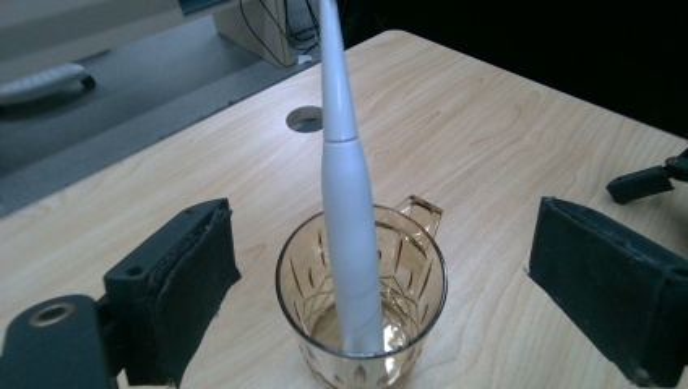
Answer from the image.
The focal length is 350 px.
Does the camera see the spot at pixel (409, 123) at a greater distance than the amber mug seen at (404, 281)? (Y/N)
Y

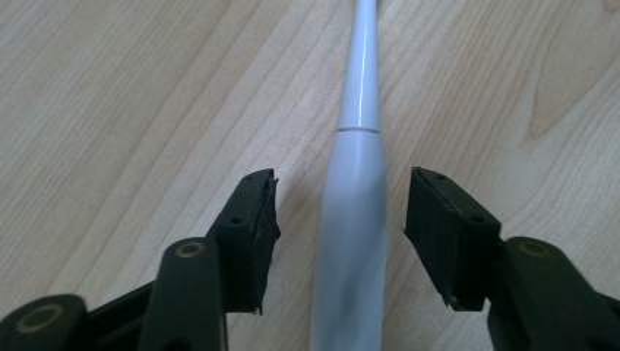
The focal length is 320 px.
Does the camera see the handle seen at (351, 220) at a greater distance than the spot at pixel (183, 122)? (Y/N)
N

